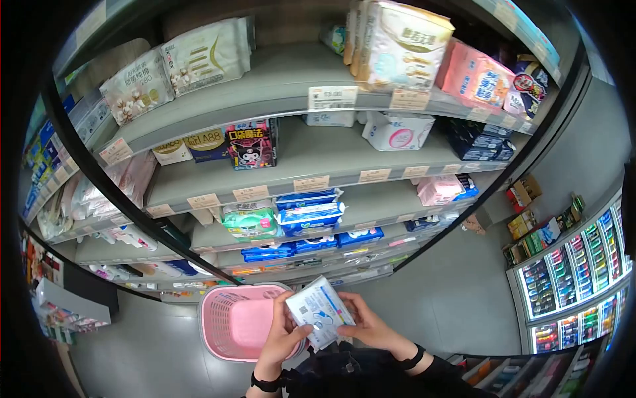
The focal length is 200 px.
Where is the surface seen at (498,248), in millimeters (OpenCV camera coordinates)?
(1720, 404, 1497)

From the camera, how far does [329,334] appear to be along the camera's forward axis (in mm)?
298

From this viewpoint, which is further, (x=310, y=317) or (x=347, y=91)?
(x=310, y=317)

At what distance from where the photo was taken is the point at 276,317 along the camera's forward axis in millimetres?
324

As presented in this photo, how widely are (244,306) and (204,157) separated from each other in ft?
2.46

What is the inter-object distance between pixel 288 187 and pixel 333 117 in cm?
17.3

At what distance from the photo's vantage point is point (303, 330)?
294 millimetres

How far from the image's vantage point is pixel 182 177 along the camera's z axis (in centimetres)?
31.2

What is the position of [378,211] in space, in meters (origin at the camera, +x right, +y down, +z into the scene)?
(0.127, 0.007, 0.519)

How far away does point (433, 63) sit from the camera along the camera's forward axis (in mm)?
162

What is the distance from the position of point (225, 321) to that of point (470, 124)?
3.660 feet

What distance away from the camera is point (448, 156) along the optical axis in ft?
1.25

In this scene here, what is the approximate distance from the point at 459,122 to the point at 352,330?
469 mm

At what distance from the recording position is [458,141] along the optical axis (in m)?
0.38

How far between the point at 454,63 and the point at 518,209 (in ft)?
8.25

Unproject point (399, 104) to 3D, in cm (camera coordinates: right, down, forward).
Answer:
(8.5, -12.6, 21.4)

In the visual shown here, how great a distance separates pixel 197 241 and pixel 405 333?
1.71 metres

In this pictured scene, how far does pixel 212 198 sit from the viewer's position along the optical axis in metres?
0.29

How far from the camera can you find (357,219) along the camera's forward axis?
500 mm
